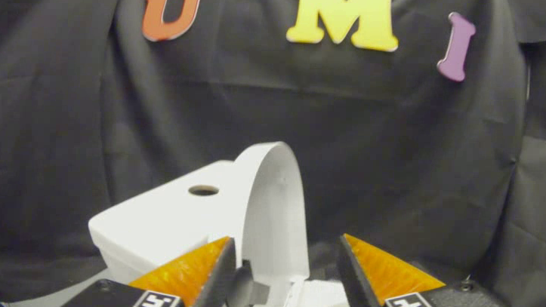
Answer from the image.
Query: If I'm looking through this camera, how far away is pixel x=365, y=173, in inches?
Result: Roughly 35.8 inches from the viewpoint.
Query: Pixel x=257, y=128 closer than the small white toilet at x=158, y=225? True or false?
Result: false
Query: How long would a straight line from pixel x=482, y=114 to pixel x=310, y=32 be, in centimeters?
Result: ~77.6 centimeters
